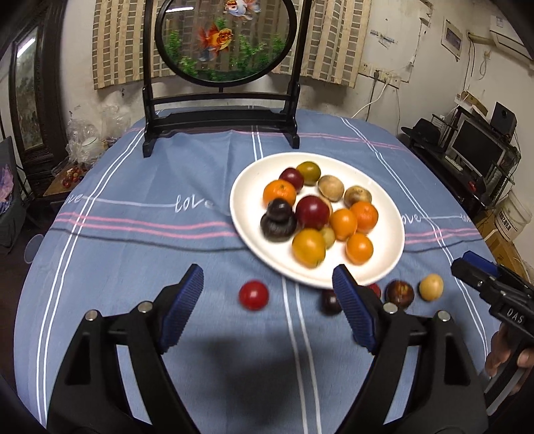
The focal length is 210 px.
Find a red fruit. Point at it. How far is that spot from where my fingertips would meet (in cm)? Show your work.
Where the fingertips would meet: at (266, 265), depth ≈ 13.1 cm
Red fruit: at (254, 295), depth ≈ 18.3 cm
Ahead = object depth - fingertip depth = 18.3 - 13.1 = 5.2 cm
Right of the fingertips ≈ -1.2 cm
Down from the fingertips ≈ 4.4 cm
Distance = √(ahead² + right² + down²) = √(5.2² + (-1.2)² + 4.4²) = 6.9 cm
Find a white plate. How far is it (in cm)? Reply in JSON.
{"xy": [383, 214], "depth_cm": 29.3}
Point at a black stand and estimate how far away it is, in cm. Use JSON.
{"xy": [223, 40], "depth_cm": 31.0}
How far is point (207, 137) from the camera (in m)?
0.438
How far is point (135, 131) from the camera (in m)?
0.436
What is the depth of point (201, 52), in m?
0.320
